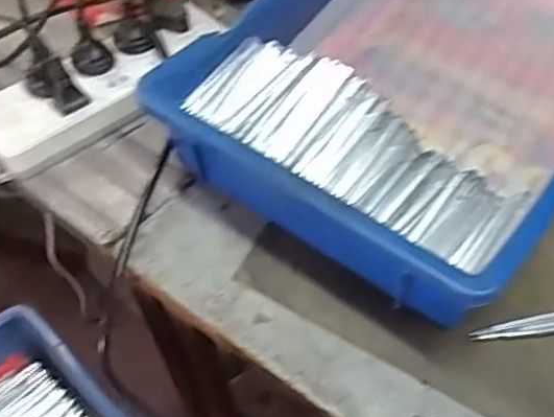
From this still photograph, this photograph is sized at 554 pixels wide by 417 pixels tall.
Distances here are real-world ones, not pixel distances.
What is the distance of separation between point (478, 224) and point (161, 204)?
237 mm

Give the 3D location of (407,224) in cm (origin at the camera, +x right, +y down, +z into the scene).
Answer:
(9.1, 1.2, 41.6)

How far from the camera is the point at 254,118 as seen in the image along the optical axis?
443 millimetres

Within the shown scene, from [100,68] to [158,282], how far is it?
203 millimetres

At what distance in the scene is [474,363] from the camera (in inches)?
15.15

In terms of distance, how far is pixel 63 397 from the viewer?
21.87 inches

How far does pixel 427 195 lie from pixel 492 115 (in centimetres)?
13.8

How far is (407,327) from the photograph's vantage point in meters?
0.403

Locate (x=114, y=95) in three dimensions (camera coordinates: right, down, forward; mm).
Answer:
(-129, -87, 519)

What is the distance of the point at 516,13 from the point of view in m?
0.609

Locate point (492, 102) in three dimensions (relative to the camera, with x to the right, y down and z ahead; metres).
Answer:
(0.186, -0.088, 0.527)

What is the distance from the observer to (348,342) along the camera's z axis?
0.400m

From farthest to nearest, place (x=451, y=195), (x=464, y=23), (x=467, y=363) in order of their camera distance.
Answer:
(x=464, y=23) > (x=451, y=195) > (x=467, y=363)

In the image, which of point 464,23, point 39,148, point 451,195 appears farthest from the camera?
point 464,23

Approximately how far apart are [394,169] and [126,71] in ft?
0.812

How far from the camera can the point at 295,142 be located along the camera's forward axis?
0.430m

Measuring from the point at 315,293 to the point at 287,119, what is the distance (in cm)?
12.2

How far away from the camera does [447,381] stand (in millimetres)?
377

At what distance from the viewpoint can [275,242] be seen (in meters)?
0.454

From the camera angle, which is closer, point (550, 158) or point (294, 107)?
point (294, 107)

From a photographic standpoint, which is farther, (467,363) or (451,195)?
(451,195)

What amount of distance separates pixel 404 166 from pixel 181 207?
0.173 meters

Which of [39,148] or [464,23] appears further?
[464,23]
